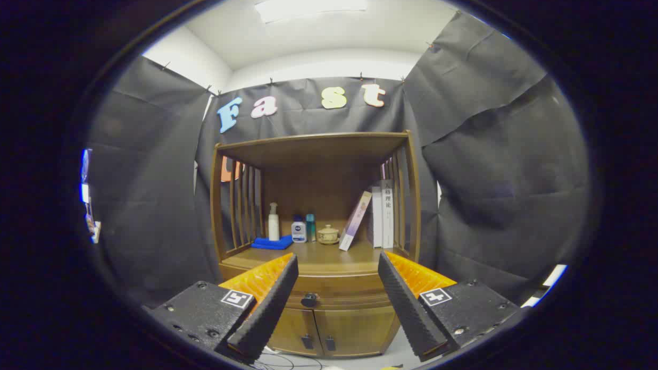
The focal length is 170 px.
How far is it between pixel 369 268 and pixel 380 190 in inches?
11.80

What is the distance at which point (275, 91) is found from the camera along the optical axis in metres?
1.250

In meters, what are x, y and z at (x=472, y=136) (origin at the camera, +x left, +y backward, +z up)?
(-0.706, -0.585, 0.284)

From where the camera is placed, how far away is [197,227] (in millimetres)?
986

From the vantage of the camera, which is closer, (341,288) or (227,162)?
(341,288)

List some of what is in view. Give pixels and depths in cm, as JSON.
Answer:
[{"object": "small dark round knob", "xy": [309, 300], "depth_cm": 32.2}, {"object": "white pump bottle", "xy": [273, 221], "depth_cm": 68.2}, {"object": "blue label", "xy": [298, 229], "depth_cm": 68.1}, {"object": "folded blue cloth", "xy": [272, 244], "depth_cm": 57.7}, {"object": "closed wooden drawer", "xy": [339, 299], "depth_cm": 34.0}, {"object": "wooden countertop", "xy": [312, 257], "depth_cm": 49.2}]

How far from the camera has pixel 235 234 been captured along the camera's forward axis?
0.488m

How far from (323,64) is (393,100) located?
94.8 centimetres

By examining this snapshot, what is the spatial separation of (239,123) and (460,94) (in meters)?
1.560

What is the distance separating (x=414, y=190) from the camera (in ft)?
1.234

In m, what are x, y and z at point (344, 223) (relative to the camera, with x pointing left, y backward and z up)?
(-0.067, -0.715, -0.186)

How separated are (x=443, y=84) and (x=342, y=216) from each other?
1.102 m

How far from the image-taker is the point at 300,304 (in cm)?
33.8

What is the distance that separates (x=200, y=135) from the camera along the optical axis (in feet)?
3.560

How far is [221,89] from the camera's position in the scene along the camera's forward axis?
52.66 inches

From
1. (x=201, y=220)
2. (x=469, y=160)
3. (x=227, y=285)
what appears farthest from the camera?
(x=201, y=220)

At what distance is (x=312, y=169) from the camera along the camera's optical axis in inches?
29.53

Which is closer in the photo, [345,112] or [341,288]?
[341,288]
